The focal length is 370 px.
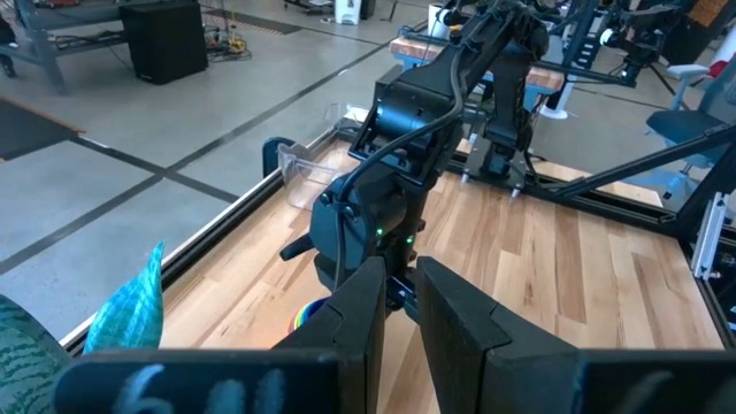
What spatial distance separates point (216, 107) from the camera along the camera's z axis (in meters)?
2.959

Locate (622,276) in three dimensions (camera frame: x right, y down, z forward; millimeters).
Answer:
(413, 109, 604)

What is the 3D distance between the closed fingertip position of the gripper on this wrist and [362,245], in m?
0.179

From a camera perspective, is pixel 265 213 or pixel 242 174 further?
pixel 242 174

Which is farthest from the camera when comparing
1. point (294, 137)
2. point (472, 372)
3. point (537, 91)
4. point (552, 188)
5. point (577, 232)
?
point (294, 137)

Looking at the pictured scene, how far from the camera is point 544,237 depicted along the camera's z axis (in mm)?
667

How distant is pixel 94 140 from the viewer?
2392 mm

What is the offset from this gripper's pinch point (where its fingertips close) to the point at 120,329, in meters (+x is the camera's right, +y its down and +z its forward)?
(-0.176, 0.060, 0.134)

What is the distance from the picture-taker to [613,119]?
11.054 ft

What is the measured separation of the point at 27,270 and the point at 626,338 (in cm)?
207.9

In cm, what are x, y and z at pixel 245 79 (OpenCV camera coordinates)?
(-116.8, -121.8, 347.1)

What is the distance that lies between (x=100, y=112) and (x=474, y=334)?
11.168ft

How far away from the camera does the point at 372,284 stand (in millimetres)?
85

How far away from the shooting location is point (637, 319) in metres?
0.536

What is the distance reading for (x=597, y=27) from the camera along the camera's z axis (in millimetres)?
1533

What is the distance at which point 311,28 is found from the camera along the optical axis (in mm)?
5216

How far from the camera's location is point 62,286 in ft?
4.924

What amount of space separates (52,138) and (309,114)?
5.625 feet

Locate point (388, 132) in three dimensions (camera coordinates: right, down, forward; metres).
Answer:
(0.015, -0.068, 0.327)

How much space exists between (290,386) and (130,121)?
3190 millimetres

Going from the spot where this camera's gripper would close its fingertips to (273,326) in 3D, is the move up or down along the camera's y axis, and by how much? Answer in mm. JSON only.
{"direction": "down", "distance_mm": 127}

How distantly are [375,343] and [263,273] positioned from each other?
49.5cm

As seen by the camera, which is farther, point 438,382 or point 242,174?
point 242,174

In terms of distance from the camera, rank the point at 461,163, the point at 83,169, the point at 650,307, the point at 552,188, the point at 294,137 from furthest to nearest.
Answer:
the point at 294,137 → the point at 83,169 → the point at 461,163 → the point at 552,188 → the point at 650,307

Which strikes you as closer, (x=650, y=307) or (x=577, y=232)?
(x=650, y=307)

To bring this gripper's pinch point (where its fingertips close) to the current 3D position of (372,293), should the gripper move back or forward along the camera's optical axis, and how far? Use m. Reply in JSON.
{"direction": "back", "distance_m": 0.030}

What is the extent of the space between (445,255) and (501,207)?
200mm
